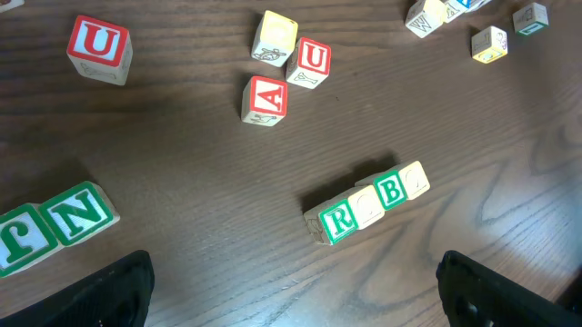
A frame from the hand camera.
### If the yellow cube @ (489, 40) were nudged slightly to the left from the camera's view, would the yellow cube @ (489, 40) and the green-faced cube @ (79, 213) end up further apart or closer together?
Closer together.

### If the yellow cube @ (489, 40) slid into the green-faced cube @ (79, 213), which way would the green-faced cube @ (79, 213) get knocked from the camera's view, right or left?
Left.

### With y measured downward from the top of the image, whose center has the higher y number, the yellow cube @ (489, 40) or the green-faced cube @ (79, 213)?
The green-faced cube.

